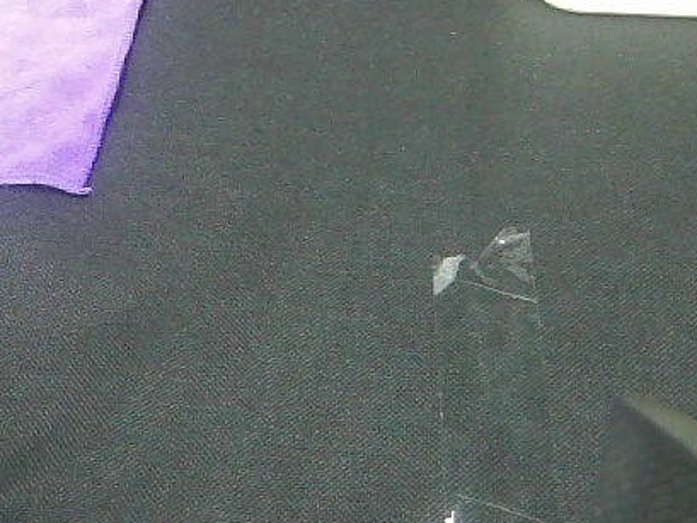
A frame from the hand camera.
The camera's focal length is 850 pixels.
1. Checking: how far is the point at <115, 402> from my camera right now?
Approx. 13.2 in
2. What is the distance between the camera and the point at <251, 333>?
Approx. 14.0 in
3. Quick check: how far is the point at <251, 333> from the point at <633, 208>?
Approx. 7.2 in
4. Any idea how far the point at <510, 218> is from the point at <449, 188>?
Approx. 1.2 in
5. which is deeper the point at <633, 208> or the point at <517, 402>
The point at <633, 208>
